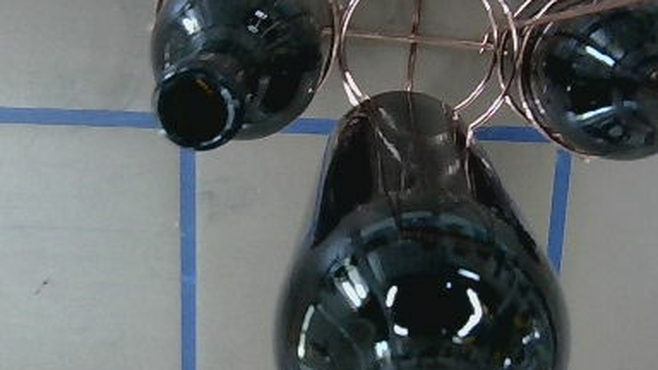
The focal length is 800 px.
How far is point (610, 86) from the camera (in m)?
0.319
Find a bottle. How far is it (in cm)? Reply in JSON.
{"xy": [619, 81], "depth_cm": 31.5}
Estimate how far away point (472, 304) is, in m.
0.162
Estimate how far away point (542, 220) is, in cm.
51.3
